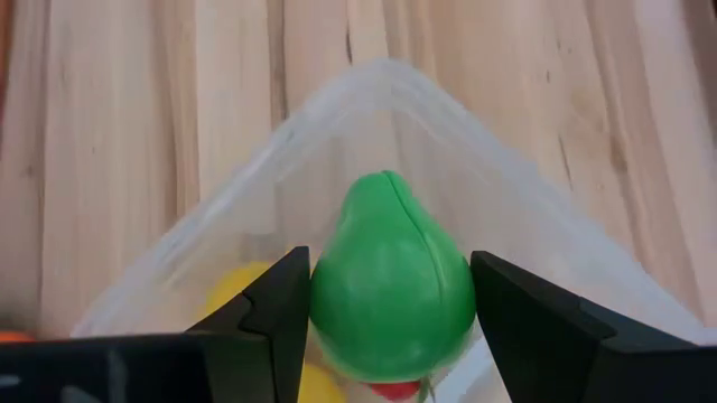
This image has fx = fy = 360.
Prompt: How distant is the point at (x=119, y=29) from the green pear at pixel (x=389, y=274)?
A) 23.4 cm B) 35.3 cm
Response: A

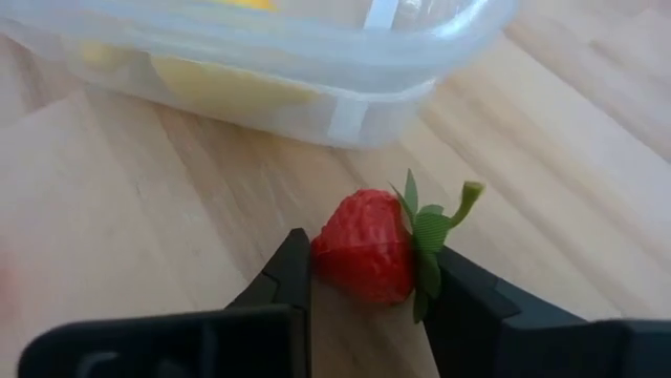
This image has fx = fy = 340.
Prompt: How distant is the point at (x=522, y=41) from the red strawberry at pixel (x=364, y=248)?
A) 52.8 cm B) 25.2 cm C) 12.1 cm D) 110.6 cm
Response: C

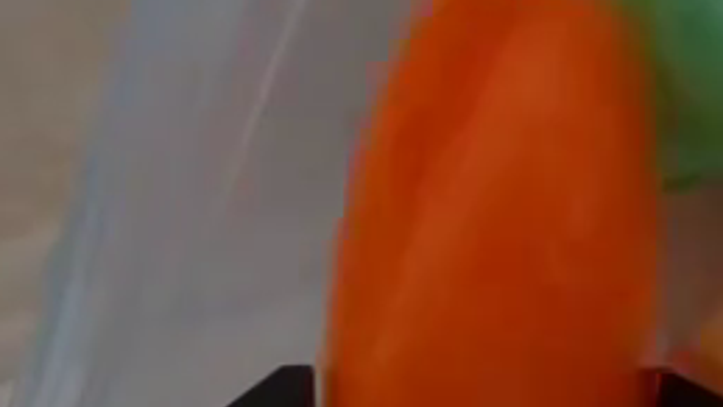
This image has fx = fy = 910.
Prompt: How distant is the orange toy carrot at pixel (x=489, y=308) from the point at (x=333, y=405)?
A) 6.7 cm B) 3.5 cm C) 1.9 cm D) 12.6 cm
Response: C

